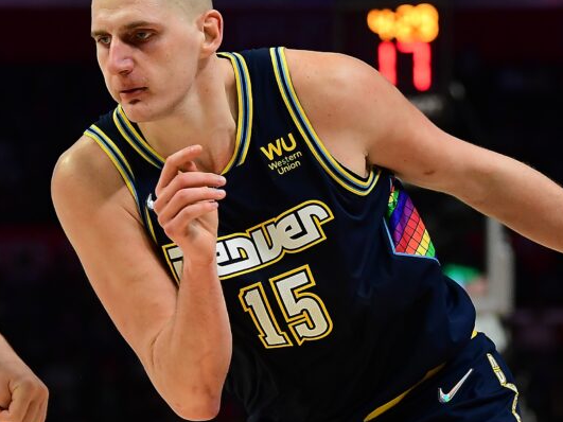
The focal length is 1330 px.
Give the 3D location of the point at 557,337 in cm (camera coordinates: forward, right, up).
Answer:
(1856, 381, -175)

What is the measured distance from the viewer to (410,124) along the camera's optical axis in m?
3.79

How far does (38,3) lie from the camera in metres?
20.2

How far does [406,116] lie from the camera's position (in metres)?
3.80

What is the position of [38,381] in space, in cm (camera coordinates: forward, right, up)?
(358, -66, -46)

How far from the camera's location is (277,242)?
3.61m

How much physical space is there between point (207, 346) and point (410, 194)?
18.6 ft

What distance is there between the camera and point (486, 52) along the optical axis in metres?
20.3

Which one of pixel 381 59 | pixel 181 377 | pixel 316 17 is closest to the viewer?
pixel 181 377

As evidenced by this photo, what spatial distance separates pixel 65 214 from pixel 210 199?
739 mm

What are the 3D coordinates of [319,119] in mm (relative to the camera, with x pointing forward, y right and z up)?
(3690, 106, 255)

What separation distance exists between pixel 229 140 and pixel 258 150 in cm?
9

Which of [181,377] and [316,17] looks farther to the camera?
[316,17]

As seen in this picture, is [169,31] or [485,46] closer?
[169,31]

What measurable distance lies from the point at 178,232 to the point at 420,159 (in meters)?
1.00

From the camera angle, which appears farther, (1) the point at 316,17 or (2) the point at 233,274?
(1) the point at 316,17

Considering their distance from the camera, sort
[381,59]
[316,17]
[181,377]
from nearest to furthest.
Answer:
[181,377] < [381,59] < [316,17]

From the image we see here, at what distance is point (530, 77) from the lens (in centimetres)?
2186

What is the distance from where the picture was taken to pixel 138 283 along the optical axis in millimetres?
3534

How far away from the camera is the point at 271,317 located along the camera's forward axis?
3.61 metres

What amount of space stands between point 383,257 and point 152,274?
663 mm

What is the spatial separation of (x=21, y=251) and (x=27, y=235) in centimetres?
25

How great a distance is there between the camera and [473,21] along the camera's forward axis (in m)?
20.3
